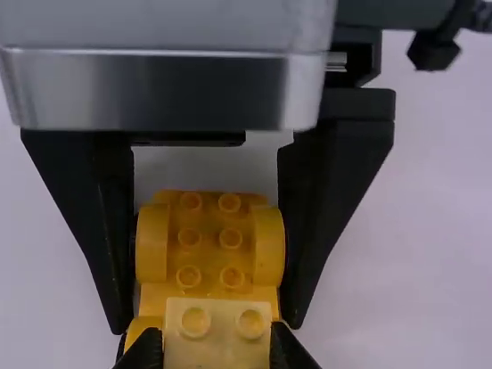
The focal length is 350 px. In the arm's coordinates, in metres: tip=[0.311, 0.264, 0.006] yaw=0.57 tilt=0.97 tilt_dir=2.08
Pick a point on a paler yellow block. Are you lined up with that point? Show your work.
Paler yellow block: at (215, 365)
Spot straight below the gripper: (214, 346)
Offset right in the picture ≈ 0.000 m
Offset up in the picture ≈ -0.006 m
Picture right, in the arm's axes = (cos(yaw), sin(yaw)) = (cos(0.57), sin(0.57)) = (0.842, 0.540)
Picture up, in the arm's axes = (-sin(yaw), cos(yaw)) = (-0.540, 0.842)
Move = offset right × picture right + offset up × picture up = 0.000 × (0.842, 0.540) + (-0.006) × (-0.540, 0.842) = (0.003, -0.005) m
Goal = tip + move = (0.311, 0.264) + (0.003, -0.005) = (0.314, 0.259) m
Length of the move = √(0.003² + (-0.005)²) = 0.006 m
Lined up (within 0.02 m)? 0.006 < 0.02, so yes
